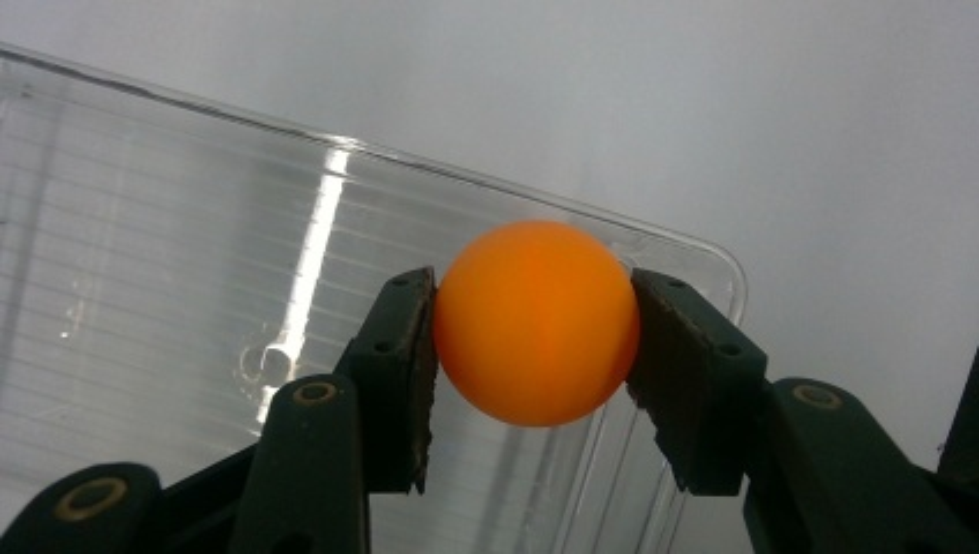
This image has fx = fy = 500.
* **the orange ball - width (mm):** 35
* **the orange ball depth estimate (mm):** 79
